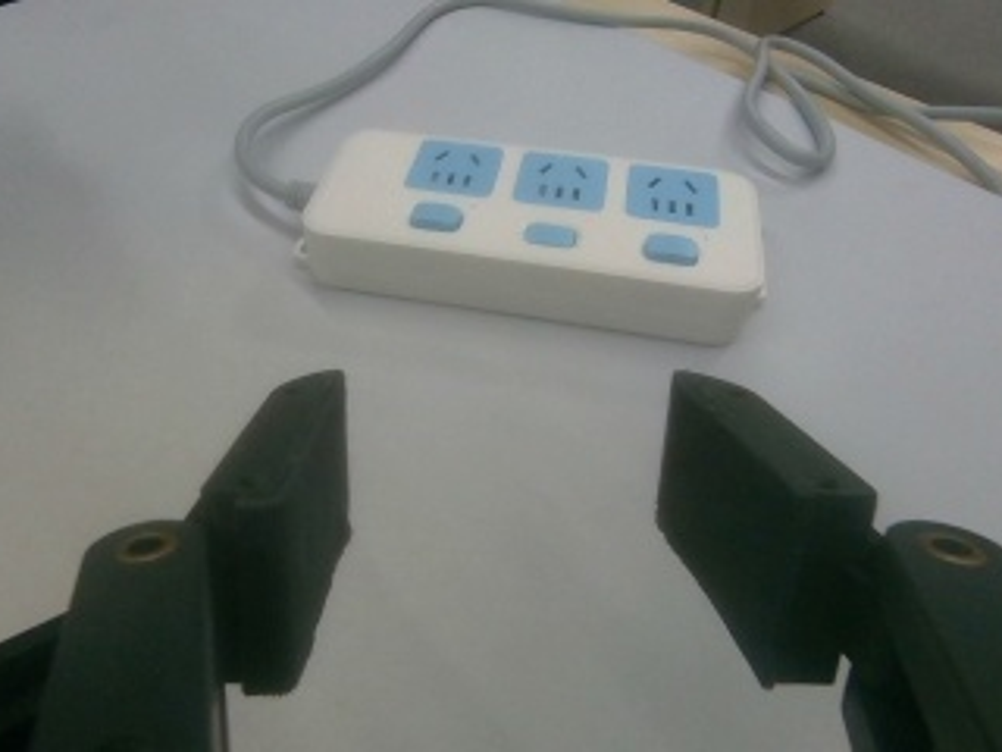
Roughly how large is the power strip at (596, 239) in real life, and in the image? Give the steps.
Physical span ≈ 16.5 cm
Endpoints: (313, 197), (762, 264)
Apparent span = √((762 − 313)² + (264 − 197)²) = 454 px
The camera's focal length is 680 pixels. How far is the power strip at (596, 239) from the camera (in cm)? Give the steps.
Distance from the camera = focal length × physical span ÷ apparent span = 680 × 16.5 ÷ 454 = 24.7 cm
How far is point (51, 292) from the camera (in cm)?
27.0
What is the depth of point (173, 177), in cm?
31.7
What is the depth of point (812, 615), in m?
0.072
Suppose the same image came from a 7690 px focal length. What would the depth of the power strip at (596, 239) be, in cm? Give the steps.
Distance from the camera = focal length × physical span ÷ apparent span = 7690 × 16.5 ÷ 454 = 279.5 cm
